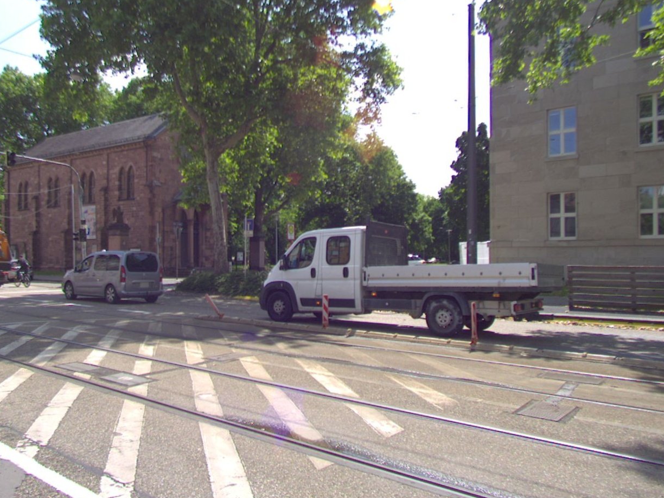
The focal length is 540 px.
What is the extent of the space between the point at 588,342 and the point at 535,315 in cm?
200

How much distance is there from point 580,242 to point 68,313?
20013 mm

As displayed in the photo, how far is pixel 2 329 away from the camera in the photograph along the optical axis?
11.9 m

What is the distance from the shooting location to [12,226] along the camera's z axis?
151 feet

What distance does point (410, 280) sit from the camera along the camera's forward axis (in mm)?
10947

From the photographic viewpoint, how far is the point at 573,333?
40.8ft

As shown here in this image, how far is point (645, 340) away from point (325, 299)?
6.26m

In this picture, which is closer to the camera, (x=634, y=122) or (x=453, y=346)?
(x=453, y=346)

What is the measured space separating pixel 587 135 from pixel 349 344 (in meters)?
18.3

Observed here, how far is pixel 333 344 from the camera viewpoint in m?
10.0

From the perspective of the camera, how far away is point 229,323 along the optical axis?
1250 centimetres

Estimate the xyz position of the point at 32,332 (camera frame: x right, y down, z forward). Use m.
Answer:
(-6.56, 1.78, 11.15)

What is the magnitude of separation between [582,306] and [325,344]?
8.70 m

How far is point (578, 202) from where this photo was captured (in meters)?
29.5

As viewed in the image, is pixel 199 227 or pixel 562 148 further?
pixel 199 227

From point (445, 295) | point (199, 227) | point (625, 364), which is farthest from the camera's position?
point (199, 227)

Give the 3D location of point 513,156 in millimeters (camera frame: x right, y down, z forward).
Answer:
(7977, -4020, 25391)

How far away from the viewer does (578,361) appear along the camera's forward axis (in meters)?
8.27

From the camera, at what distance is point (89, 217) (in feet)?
133

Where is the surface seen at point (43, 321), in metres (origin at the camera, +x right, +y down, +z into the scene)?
(-7.68, 1.87, 13.57)

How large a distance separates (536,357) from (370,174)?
47091 millimetres

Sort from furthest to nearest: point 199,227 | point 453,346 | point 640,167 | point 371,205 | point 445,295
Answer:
point 371,205 > point 199,227 > point 640,167 > point 445,295 > point 453,346

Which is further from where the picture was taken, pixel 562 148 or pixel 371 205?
pixel 371 205
